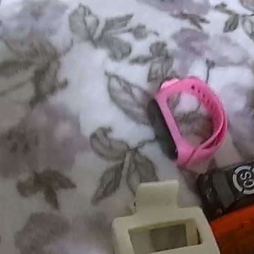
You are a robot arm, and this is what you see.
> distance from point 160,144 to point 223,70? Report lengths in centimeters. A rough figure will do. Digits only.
9
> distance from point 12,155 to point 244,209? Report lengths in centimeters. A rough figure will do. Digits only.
15
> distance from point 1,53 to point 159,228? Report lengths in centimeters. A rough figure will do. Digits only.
18
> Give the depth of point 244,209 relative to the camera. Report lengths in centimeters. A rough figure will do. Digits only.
15
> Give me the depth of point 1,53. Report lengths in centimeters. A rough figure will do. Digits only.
22
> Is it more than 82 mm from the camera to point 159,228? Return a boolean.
true
